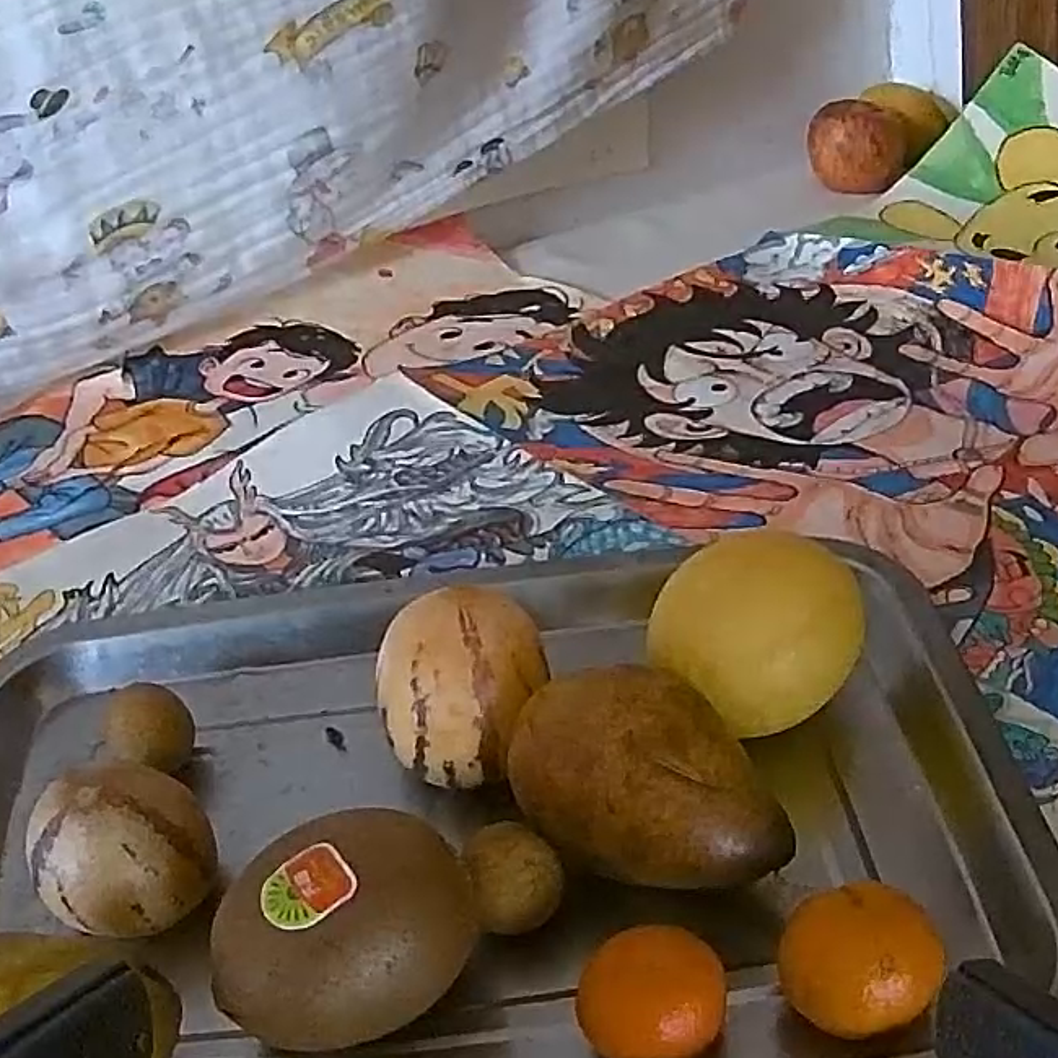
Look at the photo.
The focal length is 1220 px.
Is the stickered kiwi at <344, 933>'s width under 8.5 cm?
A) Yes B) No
A)
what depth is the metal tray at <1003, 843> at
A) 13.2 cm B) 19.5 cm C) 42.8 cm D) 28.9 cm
D)
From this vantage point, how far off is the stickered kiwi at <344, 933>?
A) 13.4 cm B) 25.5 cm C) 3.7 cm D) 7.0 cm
B)
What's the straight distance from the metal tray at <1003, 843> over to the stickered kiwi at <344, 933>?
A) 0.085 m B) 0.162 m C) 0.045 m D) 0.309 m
B)
